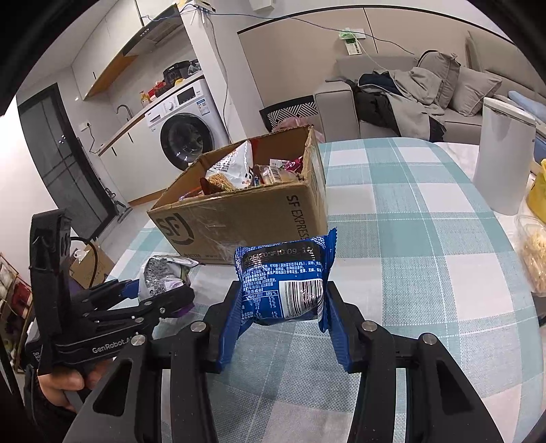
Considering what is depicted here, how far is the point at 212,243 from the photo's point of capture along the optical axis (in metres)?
0.260

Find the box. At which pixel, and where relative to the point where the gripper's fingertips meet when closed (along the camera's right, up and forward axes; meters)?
(245, 218), offset (-0.039, 0.055, 0.086)

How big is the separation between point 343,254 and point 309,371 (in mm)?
144

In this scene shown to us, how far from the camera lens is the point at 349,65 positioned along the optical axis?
51.51 inches

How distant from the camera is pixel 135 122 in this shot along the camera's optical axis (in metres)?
1.507

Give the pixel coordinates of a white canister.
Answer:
[505, 156]

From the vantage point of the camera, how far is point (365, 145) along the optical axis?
46.4 centimetres

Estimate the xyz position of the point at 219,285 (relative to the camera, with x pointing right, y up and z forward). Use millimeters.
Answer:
(-85, -67, 268)

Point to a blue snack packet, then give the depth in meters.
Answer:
(285, 276), 0.107 meters

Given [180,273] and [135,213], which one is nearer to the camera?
[180,273]

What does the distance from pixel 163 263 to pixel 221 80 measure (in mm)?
1651

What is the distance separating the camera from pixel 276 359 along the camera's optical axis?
0.583 feet

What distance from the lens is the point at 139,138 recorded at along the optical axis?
1.614 m

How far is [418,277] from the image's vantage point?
193 mm

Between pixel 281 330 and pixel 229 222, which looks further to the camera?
pixel 229 222

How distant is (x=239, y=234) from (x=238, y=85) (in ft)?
5.881

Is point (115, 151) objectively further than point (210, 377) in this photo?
Yes

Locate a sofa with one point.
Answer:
(462, 126)

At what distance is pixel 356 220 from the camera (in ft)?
0.932

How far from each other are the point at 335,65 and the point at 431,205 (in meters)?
1.939

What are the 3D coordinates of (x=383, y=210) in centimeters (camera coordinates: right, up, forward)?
(14.8, 3.7, 28.3)
